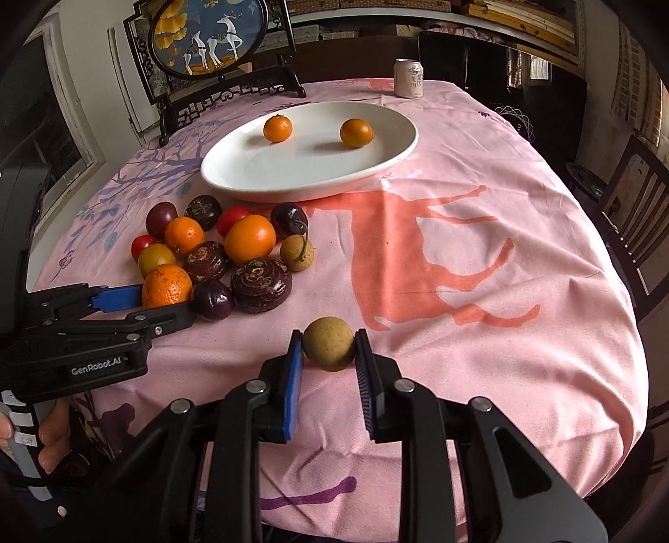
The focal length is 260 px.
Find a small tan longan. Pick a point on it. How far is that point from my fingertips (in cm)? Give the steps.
Where the fingertips would meet: pixel (333, 343), depth ≈ 12.9 cm
Small tan longan: pixel (328, 342), depth ≈ 11.1 cm
Ahead = object depth - fingertip depth = 11.1 - 12.9 = -1.8 cm
Right of the fingertips ≈ -0.2 cm
Down from the fingertips ≈ -0.6 cm
Total distance = √(ahead² + right² + down²) = √((-1.8)² + (-0.2)² + (-0.6)²) = 1.9 cm
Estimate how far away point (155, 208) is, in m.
0.211
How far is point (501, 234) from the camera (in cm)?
17.4
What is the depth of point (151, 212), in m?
0.210
